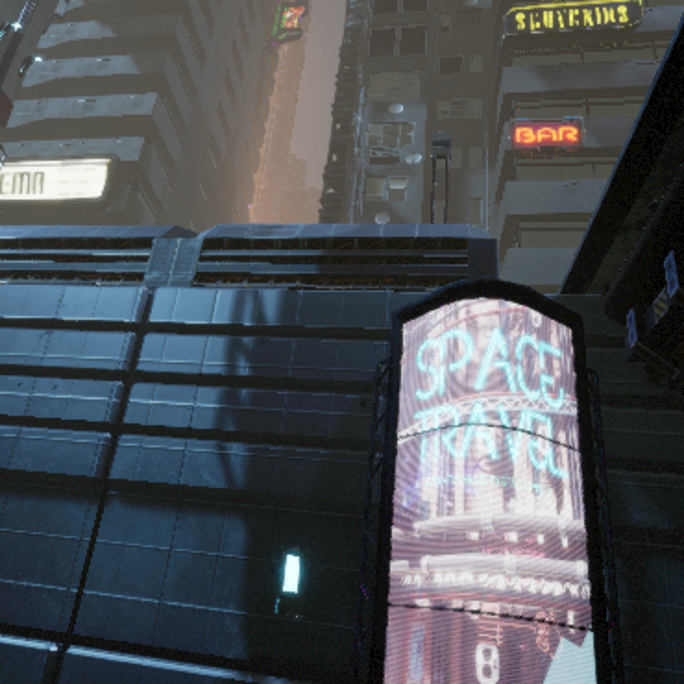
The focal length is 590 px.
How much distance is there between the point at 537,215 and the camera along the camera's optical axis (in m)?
22.3

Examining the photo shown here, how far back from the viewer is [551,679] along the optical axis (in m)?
7.51

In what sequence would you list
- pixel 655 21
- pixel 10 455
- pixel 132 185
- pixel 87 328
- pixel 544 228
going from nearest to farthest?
pixel 10 455 < pixel 87 328 < pixel 544 228 < pixel 655 21 < pixel 132 185

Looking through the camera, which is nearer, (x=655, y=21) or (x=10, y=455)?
(x=10, y=455)

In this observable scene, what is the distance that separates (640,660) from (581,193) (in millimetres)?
18185

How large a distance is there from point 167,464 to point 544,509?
554 cm

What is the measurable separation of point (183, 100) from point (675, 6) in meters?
23.8

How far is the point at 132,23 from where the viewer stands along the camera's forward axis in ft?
109

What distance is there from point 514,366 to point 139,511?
6.20 m

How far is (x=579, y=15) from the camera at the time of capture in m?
26.3

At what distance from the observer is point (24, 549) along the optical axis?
28.7 feet

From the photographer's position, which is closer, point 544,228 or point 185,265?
point 185,265

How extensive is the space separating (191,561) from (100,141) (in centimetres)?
2644

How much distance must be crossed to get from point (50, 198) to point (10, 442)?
70.9 ft

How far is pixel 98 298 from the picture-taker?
10.5m

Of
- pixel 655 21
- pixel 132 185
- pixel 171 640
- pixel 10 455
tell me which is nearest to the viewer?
pixel 171 640

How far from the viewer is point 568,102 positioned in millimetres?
24931

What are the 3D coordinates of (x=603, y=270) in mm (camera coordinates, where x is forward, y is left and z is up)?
(9448, -3918, 1047)

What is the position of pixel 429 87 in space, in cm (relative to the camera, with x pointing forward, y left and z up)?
(2981, -411, 1222)

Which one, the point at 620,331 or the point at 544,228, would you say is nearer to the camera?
the point at 620,331

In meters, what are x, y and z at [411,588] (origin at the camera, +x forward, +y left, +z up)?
(8.11, -0.93, -3.41)

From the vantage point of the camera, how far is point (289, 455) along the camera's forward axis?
29.2ft

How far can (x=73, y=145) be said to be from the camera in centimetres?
2920
